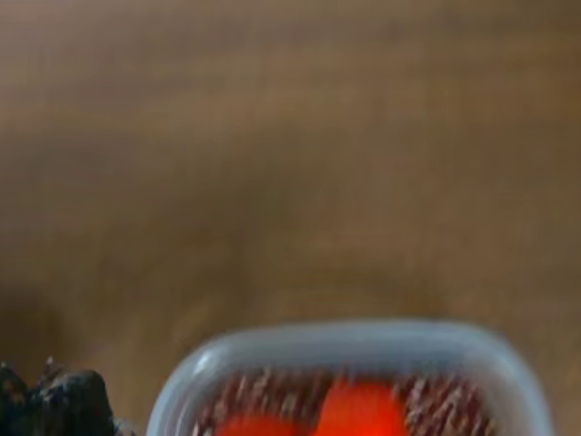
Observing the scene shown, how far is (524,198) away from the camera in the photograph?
343 millimetres

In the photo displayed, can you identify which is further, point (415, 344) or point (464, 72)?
point (464, 72)

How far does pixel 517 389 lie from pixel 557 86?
249mm

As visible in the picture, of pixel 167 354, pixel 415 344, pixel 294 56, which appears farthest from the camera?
pixel 294 56

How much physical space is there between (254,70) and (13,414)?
1.203 feet

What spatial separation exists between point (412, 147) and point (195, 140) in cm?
14.7

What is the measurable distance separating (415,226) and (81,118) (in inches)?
9.63

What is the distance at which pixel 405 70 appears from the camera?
40.6 cm

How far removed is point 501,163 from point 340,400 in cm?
19.7

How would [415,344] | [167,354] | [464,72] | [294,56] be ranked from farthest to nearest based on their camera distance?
[294,56] > [464,72] > [167,354] > [415,344]

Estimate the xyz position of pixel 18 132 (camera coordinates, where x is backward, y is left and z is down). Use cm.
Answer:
(-42.2, 18.3, -5.9)

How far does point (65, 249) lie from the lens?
0.374 meters

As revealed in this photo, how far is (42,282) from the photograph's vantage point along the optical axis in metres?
0.366

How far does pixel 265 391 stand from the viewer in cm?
26.3

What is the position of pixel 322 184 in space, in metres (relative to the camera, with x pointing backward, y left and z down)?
(-0.369, -0.022, -0.022)

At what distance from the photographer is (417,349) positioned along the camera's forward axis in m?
0.247

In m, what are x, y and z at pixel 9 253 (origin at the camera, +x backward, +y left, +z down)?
(-0.379, 0.167, 0.021)

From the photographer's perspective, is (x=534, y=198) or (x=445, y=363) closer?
(x=445, y=363)

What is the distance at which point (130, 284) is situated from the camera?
0.356 metres

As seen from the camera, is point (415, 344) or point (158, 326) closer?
point (415, 344)

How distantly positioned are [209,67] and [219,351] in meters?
0.245

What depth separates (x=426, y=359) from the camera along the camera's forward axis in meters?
0.255

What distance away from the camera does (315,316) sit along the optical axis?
33.0 centimetres
